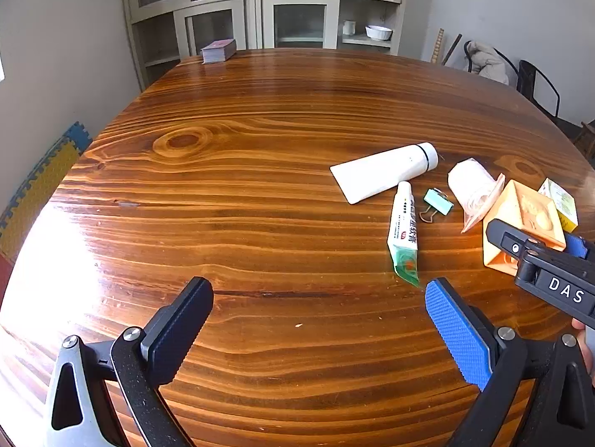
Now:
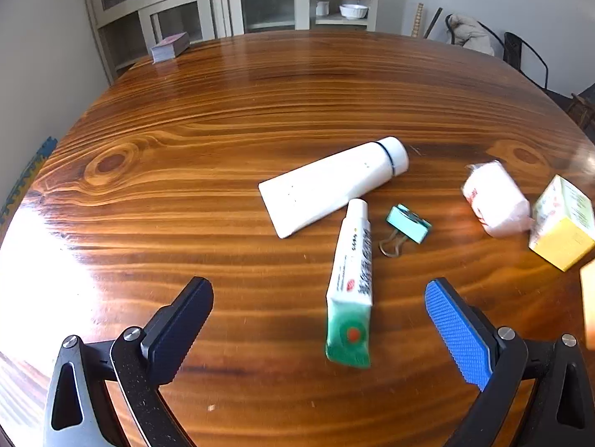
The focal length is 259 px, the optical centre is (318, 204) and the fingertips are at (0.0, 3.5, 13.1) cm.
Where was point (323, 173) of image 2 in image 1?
[379, 162]
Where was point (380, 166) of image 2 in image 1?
[420, 161]
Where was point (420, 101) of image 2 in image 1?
[442, 120]
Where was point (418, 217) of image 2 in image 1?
[445, 198]
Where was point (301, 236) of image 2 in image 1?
[365, 204]
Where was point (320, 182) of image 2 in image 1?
[378, 168]
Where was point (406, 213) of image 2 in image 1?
[438, 193]
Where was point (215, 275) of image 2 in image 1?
[301, 226]
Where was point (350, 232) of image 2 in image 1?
[401, 201]
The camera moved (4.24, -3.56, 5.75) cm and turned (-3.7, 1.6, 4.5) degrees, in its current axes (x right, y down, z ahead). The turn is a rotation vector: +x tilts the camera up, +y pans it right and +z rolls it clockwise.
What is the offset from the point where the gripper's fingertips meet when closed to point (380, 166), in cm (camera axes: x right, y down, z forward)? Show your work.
In image 1: (420, 161)
Lens distortion: too large to triangulate
Depth by eye ≈ 16.4 cm
Right of the camera ≈ 4.1 cm
Down from the camera ≈ -2.4 cm
Offset = (right, down, depth) - fingertips = (4.1, -2.4, 16.4) - (0.0, 3.5, 13.1) = (4.1, -5.9, 3.3) cm
Between the fingers? no
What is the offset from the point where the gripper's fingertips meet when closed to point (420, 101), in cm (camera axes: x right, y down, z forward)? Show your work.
In image 1: (442, 120)
Lens distortion: too large to triangulate
Depth by eye ≈ 26.8 cm
Right of the camera ≈ 11.9 cm
Down from the camera ≈ -11.9 cm
Offset = (right, down, depth) - fingertips = (11.9, -11.9, 26.8) - (0.0, 3.5, 13.1) = (11.9, -15.4, 13.7) cm
Between the fingers? no
